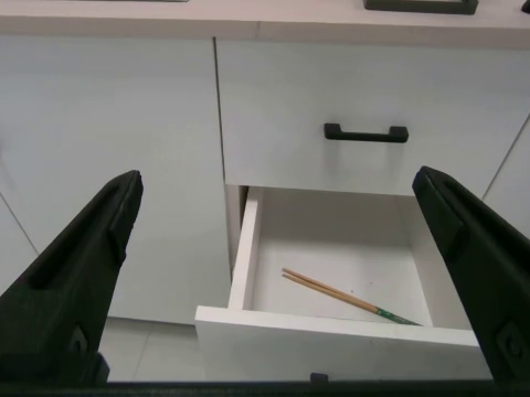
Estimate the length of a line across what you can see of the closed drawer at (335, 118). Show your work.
Physical span ≈ 37.4 cm
Endpoints: (222, 115), (521, 124)
Span in the image = √((521 − 222)² + (124 − 115)²) = 299 px
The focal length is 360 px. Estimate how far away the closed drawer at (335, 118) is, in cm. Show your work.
Distance = focal length × physical span ÷ span in the image = 360 × 37.4 ÷ 299 = 45.0 cm
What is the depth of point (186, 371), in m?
0.850
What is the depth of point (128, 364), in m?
0.858
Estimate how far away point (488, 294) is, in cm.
9.1
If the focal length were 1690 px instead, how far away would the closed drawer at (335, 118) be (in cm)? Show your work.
Distance = focal length × physical span ÷ span in the image = 1690 × 37.4 ÷ 299 = 211.4 cm
